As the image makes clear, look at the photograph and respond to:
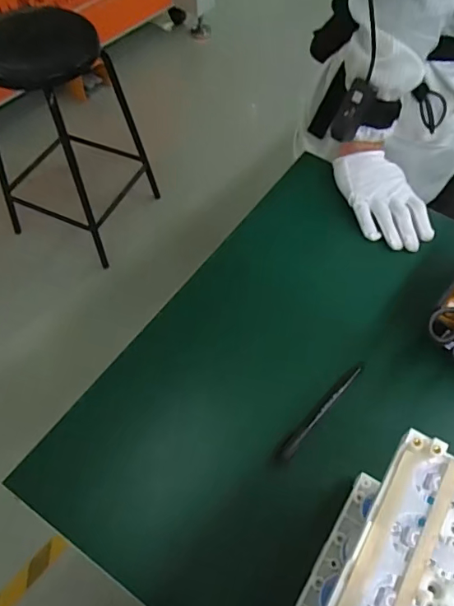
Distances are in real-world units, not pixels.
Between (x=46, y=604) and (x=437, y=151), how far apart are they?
1284mm

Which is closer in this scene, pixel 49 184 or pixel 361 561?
pixel 361 561

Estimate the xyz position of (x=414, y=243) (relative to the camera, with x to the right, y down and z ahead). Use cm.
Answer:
(24.9, -7.8, 62.5)

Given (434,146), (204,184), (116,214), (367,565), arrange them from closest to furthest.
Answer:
(367,565) < (434,146) < (116,214) < (204,184)

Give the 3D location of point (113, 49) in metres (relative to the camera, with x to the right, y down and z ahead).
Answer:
(-0.509, -1.132, 2.198)

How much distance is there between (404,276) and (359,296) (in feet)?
0.235

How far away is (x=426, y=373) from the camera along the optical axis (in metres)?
0.533

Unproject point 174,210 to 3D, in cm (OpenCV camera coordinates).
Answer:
(-21.2, -37.2, 193.1)

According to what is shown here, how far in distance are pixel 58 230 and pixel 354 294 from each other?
1220 millimetres

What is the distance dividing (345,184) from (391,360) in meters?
0.265

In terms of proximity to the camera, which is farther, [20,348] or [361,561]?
[20,348]

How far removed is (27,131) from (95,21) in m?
0.908

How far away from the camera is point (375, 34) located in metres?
0.563

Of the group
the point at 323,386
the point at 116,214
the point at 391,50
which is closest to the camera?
the point at 323,386

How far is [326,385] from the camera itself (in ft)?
1.702

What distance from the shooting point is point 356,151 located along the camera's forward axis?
673 millimetres

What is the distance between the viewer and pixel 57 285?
1565mm

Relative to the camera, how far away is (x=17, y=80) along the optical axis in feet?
4.497

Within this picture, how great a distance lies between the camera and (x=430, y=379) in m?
0.531

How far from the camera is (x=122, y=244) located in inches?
66.90

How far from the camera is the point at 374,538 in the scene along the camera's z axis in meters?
0.292

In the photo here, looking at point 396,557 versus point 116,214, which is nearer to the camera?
point 396,557

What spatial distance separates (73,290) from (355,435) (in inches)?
49.37
